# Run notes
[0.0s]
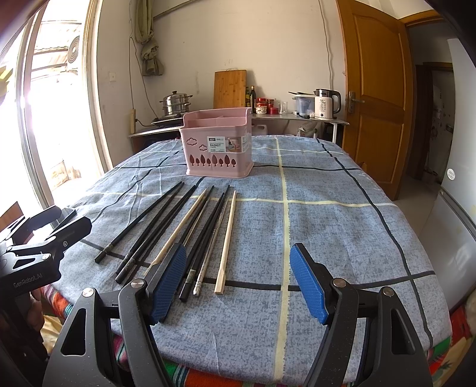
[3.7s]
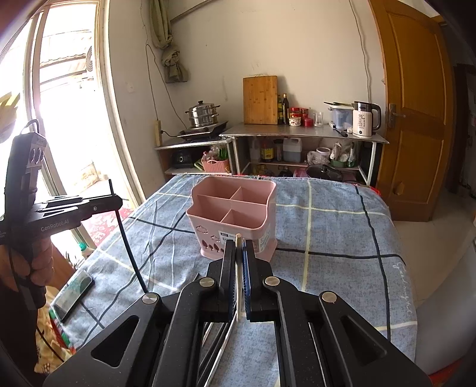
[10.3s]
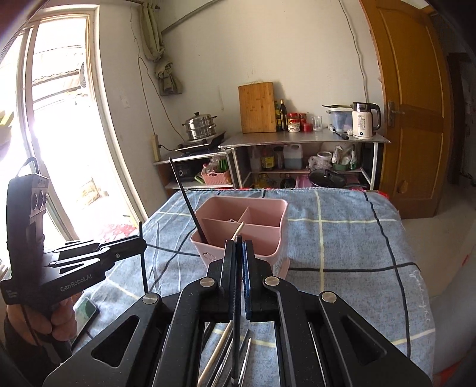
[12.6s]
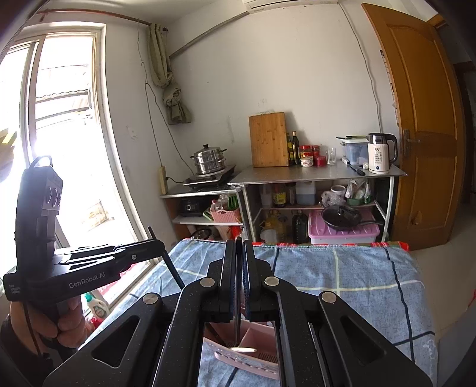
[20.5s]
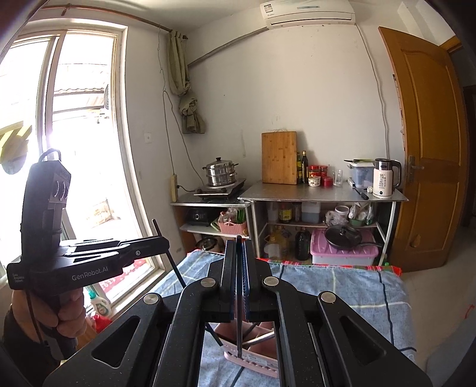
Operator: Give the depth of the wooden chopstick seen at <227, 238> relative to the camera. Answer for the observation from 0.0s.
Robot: 221 mm
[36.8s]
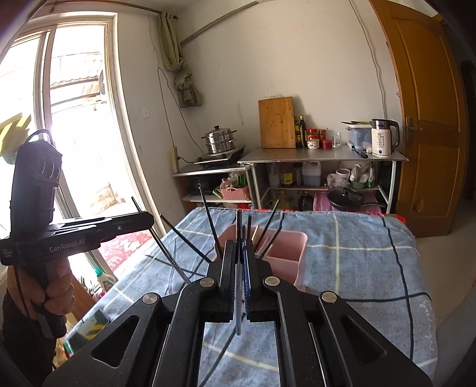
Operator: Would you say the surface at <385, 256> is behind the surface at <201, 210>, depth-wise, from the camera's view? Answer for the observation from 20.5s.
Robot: Nope
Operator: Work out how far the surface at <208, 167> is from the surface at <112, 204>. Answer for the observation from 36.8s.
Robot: 3242 mm
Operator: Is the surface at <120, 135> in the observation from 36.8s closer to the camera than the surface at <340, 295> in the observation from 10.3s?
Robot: Nope
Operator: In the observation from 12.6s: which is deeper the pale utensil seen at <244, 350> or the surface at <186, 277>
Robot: The surface at <186, 277>
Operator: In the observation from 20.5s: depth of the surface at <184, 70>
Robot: 1349 mm
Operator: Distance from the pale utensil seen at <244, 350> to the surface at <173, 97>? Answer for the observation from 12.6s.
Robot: 1785 mm
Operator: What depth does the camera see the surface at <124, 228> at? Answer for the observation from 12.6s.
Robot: 1343 mm
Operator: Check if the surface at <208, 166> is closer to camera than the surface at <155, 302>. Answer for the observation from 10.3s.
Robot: Nope
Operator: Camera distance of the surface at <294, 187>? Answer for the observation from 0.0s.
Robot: 317 mm
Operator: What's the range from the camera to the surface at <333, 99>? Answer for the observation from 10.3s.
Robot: 1178 mm
